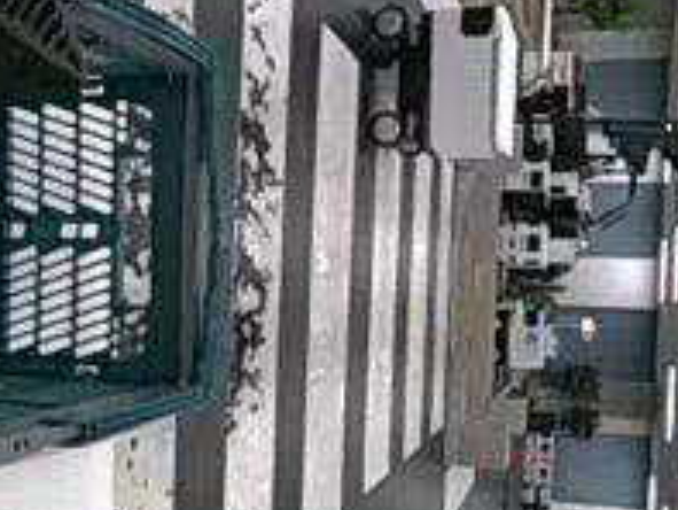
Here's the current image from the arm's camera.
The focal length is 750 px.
pixel [180, 501] vs pixel [132, 280] nearer: pixel [132, 280]
pixel [438, 473] / pixel [397, 205] distance: 2.72 metres
depth reading for pixel [397, 205]: 4.54 metres
estimated 3D distance, pixel [359, 18] to pixel [648, 239]: 11.91 metres
pixel [648, 239] depth: 14.10 metres
depth reading for pixel [438, 473]: 6.14 metres
